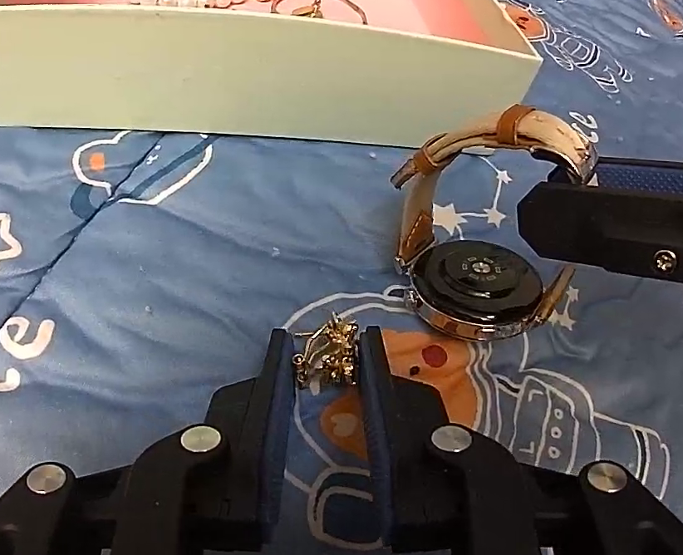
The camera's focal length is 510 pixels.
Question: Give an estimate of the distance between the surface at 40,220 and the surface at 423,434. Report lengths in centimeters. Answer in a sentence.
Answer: It comes to 12.0 cm.

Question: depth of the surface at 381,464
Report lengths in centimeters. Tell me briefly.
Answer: Maybe 8.3 cm.

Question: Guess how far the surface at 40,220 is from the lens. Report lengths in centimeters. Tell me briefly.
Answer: Estimated at 13.1 cm.

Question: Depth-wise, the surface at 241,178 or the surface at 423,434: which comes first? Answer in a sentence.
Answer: The surface at 423,434 is closer to the camera.

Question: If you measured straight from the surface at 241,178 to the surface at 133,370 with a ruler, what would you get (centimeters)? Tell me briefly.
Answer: Around 7.3 cm, point to point.

